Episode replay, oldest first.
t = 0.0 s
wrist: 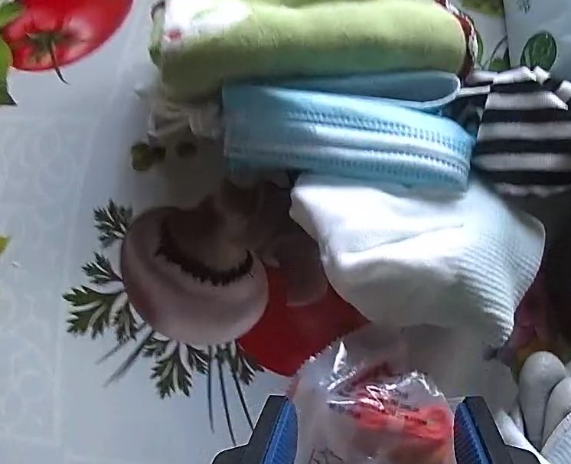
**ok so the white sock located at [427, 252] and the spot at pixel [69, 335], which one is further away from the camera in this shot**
The spot at pixel [69, 335].

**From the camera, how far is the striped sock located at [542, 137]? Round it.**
Roughly 13 centimeters.

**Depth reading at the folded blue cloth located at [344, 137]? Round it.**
Roughly 14 centimeters.

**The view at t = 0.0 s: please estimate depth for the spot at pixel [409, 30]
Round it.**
Roughly 15 centimeters.

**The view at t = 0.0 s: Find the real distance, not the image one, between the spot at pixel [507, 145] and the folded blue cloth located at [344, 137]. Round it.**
Roughly 5 centimeters.

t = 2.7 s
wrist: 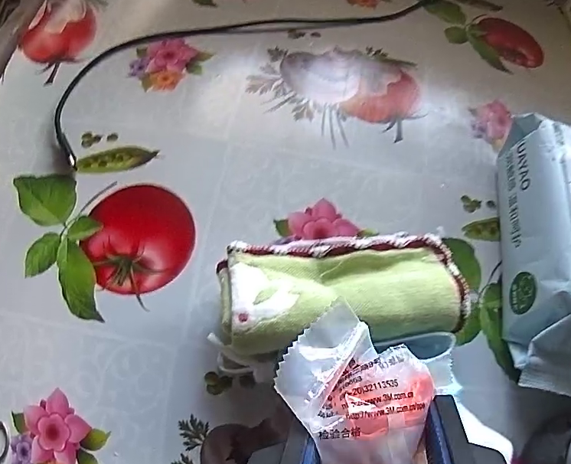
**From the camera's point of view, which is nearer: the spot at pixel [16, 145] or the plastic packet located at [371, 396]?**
The plastic packet located at [371, 396].

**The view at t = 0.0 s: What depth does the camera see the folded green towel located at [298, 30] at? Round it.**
Roughly 14 centimeters.

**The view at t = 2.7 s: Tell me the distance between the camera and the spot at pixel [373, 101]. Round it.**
Roughly 31 centimeters.

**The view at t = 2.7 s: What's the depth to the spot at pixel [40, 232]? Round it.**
Roughly 26 centimeters.

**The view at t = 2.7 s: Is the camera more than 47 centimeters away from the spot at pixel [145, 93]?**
No.

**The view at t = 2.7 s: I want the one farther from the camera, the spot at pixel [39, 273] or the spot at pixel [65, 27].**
The spot at pixel [65, 27].

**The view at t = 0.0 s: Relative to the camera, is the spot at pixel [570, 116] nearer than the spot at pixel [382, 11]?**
Yes.

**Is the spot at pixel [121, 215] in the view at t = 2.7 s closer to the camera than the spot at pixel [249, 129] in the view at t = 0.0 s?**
No.

